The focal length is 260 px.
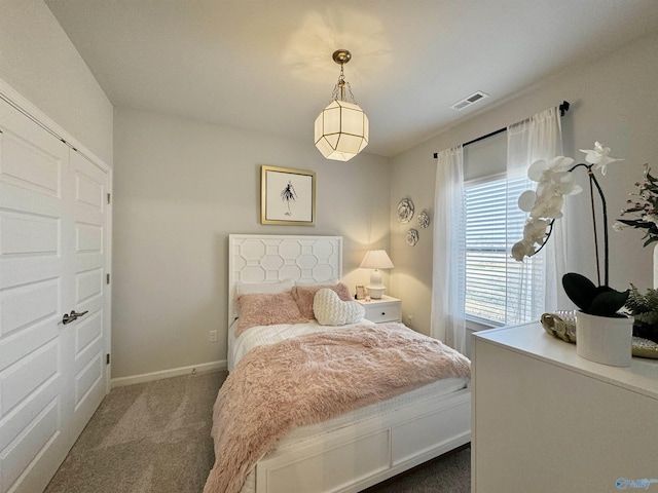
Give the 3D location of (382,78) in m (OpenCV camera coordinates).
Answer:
(0.44, -1.36, 2.13)

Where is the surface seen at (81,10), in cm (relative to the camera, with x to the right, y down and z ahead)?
(-146, -139, 155)

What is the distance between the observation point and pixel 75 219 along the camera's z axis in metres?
1.81

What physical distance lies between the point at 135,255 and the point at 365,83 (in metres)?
2.70

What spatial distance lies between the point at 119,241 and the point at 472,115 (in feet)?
12.3

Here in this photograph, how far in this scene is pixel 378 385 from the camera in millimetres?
1467

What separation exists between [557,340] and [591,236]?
1600 millimetres

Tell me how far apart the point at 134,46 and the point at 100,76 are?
0.58 meters

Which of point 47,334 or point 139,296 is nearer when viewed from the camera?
point 47,334

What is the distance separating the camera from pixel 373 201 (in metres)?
3.83

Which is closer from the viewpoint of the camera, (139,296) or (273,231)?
(139,296)

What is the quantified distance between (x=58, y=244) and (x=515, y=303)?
3.39 m

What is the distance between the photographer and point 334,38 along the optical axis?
1.72m

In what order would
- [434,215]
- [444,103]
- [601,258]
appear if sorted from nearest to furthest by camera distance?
[601,258]
[444,103]
[434,215]

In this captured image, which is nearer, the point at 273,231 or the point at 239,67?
the point at 239,67

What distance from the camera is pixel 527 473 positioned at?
0.71m

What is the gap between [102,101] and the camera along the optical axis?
2295 mm

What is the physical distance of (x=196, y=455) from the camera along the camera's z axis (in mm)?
1732

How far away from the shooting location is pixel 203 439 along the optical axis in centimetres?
188

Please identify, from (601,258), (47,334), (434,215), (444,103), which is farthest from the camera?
(434,215)

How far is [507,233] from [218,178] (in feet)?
9.80

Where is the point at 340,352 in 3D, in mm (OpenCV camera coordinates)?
(81, 727, 1797)

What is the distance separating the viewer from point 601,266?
6.54 feet
